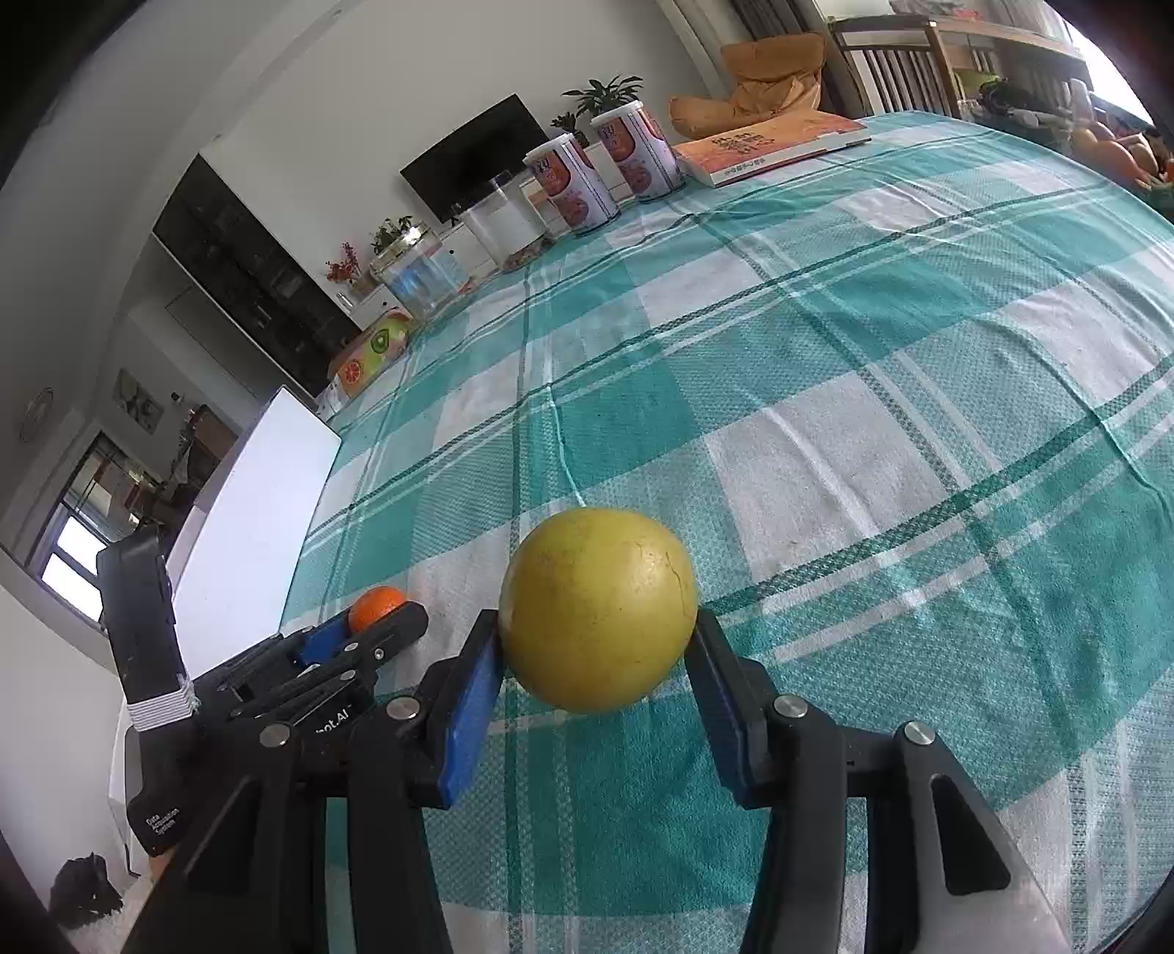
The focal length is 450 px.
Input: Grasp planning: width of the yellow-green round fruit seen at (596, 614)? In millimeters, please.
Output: Approximately 47 mm.
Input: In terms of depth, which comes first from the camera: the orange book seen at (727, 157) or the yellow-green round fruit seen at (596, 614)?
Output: the yellow-green round fruit
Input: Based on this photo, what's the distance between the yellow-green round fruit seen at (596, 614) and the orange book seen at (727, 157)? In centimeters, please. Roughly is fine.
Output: I get 49 cm.
